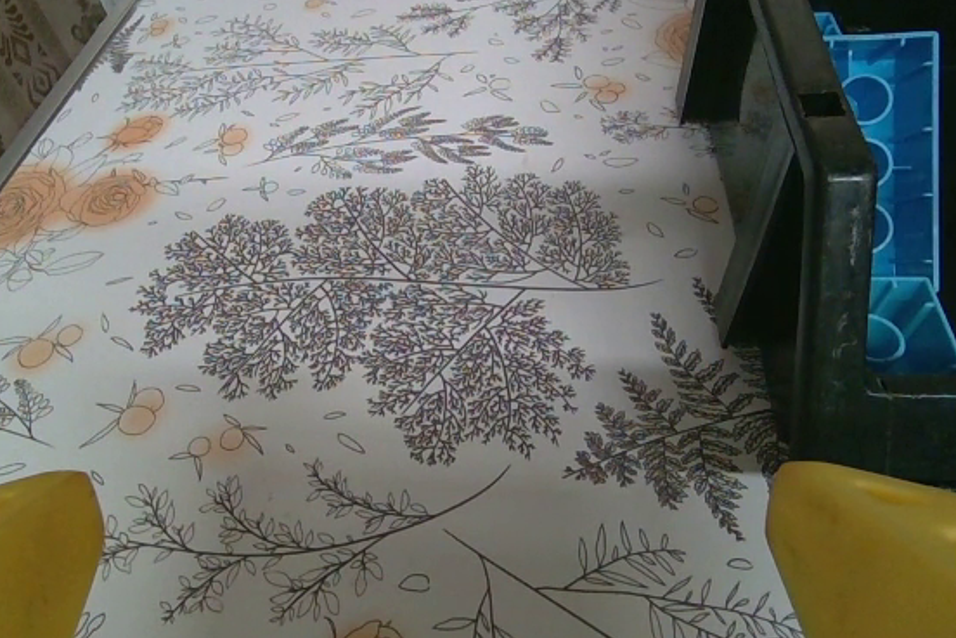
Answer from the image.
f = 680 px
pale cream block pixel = Not in view.
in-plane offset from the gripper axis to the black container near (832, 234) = Right 2.8 inches / up 0.9 inches.
